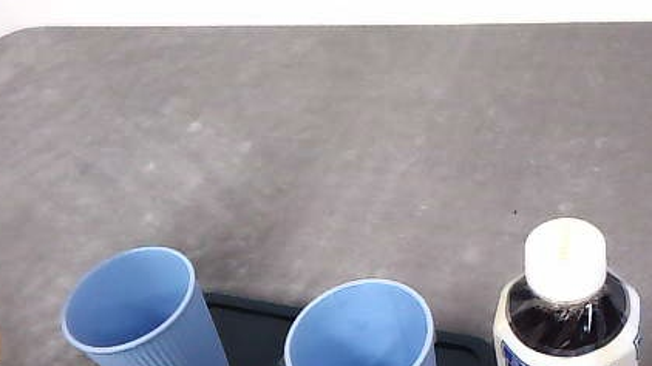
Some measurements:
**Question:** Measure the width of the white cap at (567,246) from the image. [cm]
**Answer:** Approximately 2.9 cm

